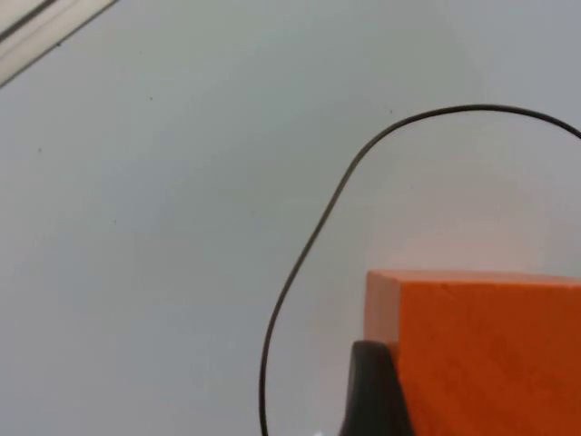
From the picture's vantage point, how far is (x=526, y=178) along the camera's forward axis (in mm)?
155

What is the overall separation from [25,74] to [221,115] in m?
0.055

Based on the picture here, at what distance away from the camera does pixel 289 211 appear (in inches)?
6.07

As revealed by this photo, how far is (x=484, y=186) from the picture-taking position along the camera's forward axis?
6.08 inches

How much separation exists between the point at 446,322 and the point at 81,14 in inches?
4.99

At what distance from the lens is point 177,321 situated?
0.155 meters

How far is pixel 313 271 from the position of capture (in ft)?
0.508

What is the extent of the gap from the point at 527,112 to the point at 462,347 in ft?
0.271

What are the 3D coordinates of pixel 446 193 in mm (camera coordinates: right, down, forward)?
(43, -11, 154)

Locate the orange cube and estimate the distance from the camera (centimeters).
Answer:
(481, 349), 10.2 centimeters

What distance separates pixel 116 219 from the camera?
15.4 cm

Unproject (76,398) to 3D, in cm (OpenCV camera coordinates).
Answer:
(-5.9, 4.6, 15.6)

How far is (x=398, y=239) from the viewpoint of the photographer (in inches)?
6.09

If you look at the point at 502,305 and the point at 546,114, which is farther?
the point at 546,114

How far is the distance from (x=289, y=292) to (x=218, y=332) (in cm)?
2.3

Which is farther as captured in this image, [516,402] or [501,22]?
[501,22]

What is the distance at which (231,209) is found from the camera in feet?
0.506

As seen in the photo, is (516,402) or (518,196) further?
(518,196)
